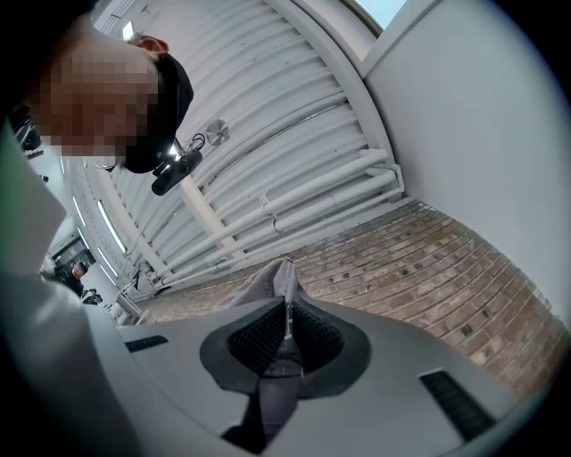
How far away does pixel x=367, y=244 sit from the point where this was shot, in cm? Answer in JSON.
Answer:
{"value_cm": 81.1}
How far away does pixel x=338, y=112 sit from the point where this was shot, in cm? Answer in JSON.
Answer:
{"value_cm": 95.6}
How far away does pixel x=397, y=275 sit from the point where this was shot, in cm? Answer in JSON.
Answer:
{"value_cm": 52.0}
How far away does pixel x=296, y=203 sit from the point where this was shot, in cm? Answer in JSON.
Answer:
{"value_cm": 132.9}
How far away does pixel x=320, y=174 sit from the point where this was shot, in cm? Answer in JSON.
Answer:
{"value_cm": 124.3}
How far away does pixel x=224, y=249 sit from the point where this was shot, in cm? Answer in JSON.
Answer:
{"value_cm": 125.3}
